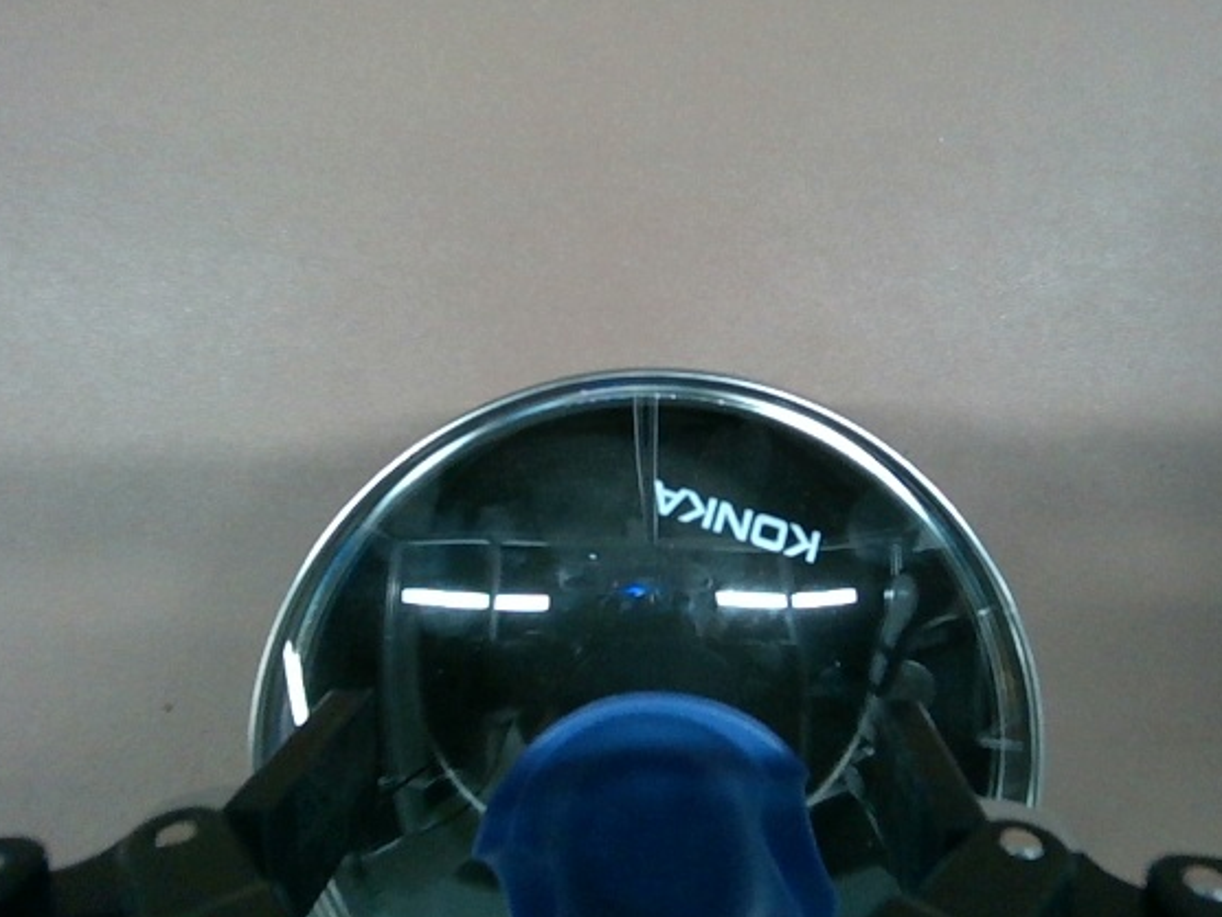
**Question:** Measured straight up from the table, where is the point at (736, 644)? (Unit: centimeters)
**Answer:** 8.7 cm

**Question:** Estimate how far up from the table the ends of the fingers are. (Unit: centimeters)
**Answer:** 10.6 cm

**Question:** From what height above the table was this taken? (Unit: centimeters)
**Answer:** 26.8 cm

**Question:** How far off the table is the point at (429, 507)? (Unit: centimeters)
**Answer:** 8.0 cm

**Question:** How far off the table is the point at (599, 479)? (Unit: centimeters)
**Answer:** 8.2 cm

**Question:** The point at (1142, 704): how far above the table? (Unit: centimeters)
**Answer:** 0.0 cm

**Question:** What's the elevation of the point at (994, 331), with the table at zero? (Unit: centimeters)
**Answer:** 0.0 cm

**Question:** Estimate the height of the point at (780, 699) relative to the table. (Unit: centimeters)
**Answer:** 8.7 cm

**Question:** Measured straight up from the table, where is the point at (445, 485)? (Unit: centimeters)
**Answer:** 8.0 cm

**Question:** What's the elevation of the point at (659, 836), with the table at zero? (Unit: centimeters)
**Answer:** 13.0 cm

